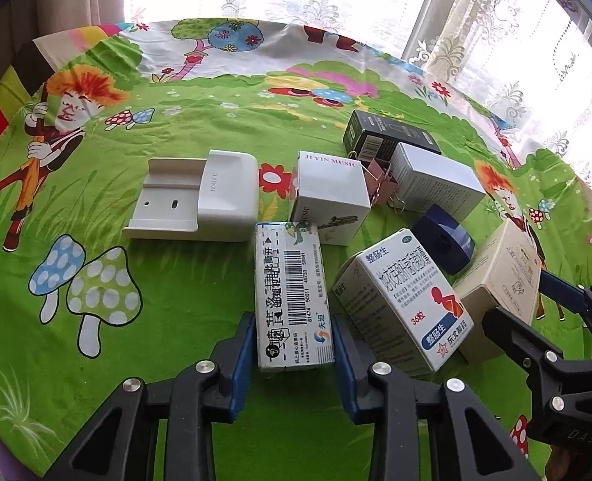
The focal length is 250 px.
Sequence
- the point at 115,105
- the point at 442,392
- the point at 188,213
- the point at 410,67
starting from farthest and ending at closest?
the point at 410,67 → the point at 115,105 → the point at 188,213 → the point at 442,392

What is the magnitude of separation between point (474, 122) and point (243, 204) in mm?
483

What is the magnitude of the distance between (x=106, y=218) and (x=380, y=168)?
7.73 inches

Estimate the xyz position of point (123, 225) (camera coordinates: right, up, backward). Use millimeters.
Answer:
(-114, 11, -139)

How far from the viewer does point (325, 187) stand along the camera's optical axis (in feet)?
0.429

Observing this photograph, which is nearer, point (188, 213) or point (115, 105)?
point (188, 213)

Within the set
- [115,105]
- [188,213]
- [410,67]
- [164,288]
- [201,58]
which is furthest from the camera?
[410,67]

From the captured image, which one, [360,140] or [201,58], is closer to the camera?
[360,140]

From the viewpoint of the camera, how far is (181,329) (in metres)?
0.114

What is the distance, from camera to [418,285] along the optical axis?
0.360ft

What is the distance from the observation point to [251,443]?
3.58 inches

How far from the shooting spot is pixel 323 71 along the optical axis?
341 mm

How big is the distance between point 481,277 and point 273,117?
0.227 meters

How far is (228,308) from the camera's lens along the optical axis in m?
0.126

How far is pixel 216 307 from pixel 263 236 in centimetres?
4.5

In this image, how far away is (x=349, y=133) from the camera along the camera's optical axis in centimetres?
21.1

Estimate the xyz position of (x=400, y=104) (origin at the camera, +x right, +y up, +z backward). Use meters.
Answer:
(0.162, 0.214, -0.330)

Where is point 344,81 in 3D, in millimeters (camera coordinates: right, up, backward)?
(76, 248, -334)

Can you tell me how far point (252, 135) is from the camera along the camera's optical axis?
211 millimetres

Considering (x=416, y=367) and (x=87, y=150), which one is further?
(x=87, y=150)

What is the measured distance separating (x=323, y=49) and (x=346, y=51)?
0.042m

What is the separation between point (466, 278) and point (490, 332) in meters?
0.047

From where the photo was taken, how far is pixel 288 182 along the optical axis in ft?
0.605
